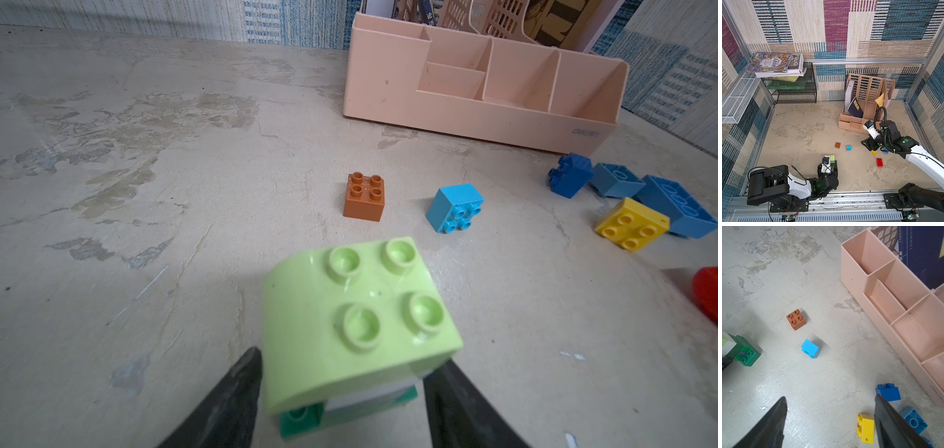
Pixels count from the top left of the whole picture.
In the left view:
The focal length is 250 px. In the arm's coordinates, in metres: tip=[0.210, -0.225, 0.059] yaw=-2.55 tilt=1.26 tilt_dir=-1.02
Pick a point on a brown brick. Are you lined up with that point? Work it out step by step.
Brown brick: pixel (364, 197)
Spot straight below the gripper: (336, 389)
Gap right in the picture ≈ 0.016 m
Gap up in the picture ≈ 0.115 m
Picture right, in the arm's axes = (cos(yaw), sin(yaw)) = (cos(-2.55), sin(-2.55)) = (-0.830, -0.558)
Picture up, in the arm's axes = (-sin(yaw), cos(yaw)) = (0.558, -0.830)
Move = gap right · picture right + gap up · picture up = 0.016 · (-0.830, -0.558) + 0.115 · (0.558, -0.830) = (0.051, -0.104) m
Target = tip + move = (0.210, -0.225) + (0.051, -0.104) = (0.261, -0.329) m
Distance to move = √(0.051² + (-0.104)²) = 0.116 m
Lined up (within 0.02 m)? 0.116 ≥ 0.02, so no
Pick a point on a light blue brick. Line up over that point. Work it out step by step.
Light blue brick: pixel (454, 207)
Spot straight below the gripper: (336, 389)
Gap right in the picture ≈ 0.082 m
Gap up in the picture ≈ 0.104 m
Picture right, in the arm's axes = (cos(yaw), sin(yaw)) = (cos(-2.55), sin(-2.55)) = (-0.830, -0.558)
Picture up, in the arm's axes = (-sin(yaw), cos(yaw)) = (0.558, -0.830)
Move = gap right · picture right + gap up · picture up = 0.082 · (-0.830, -0.558) + 0.104 · (0.558, -0.830) = (-0.010, -0.132) m
Target = tip + move = (0.210, -0.225) + (-0.010, -0.132) = (0.200, -0.357) m
Distance to move = √((-0.010)² + (-0.132)²) = 0.132 m
Lined up before moving (within 0.02 m)? 0.132 ≥ 0.02, so no
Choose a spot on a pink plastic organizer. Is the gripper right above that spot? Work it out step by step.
Pink plastic organizer: pixel (467, 115)
Spot straight below the gripper: (336, 389)
Gap right in the picture ≈ 0.138 m
Gap up in the picture ≈ 0.247 m
Picture right, in the arm's axes = (cos(yaw), sin(yaw)) = (cos(-2.55), sin(-2.55)) = (-0.830, -0.558)
Picture up, in the arm's axes = (-sin(yaw), cos(yaw)) = (0.558, -0.830)
Move = gap right · picture right + gap up · picture up = 0.138 · (-0.830, -0.558) + 0.247 · (0.558, -0.830) = (0.023, -0.282) m
Target = tip + move = (0.210, -0.225) + (0.023, -0.282) = (0.233, -0.507) m
Distance to move = √(0.023² + (-0.282)²) = 0.283 m
Lined up (within 0.02 m)? 0.283 ≥ 0.02, so no
